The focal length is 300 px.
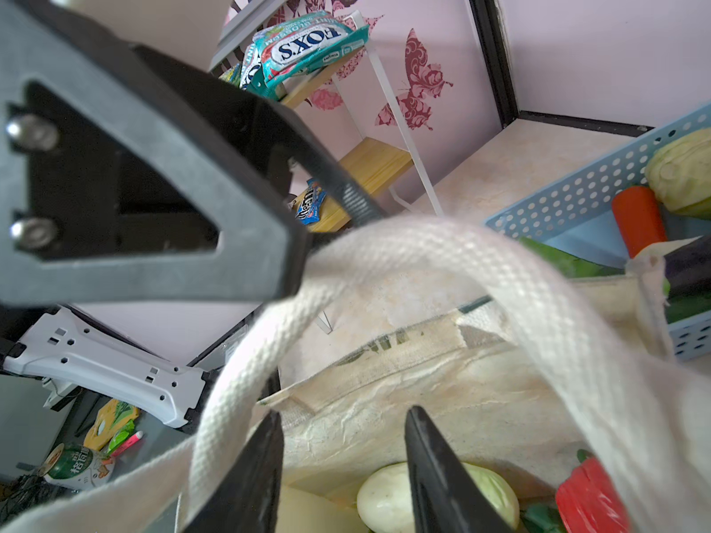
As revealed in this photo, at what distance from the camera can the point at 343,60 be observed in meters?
0.366

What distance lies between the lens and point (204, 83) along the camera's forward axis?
10.0cm

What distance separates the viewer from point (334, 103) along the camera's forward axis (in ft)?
1.930

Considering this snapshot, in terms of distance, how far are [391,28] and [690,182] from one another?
1.657 ft

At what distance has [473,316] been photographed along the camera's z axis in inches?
6.26

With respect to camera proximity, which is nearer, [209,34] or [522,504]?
[209,34]

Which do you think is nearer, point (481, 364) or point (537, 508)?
point (481, 364)

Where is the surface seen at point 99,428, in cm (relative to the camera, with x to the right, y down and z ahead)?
(-65.8, 39.0, 75.5)

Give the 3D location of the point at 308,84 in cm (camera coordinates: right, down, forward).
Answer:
(-6.2, -22.0, 37.3)

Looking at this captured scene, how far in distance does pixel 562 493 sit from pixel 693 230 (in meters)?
0.321

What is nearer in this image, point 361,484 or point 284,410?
point 284,410

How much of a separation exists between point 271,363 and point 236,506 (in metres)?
0.030

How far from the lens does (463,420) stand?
0.772 feet

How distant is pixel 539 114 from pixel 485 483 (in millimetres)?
675

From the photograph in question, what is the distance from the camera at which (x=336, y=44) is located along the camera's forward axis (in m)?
0.337

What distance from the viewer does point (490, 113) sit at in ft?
2.304

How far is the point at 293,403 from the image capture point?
187 millimetres

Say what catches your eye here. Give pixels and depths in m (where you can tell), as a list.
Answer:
- snack shelf [372,165]: 0.526 m
- strap [506,272]
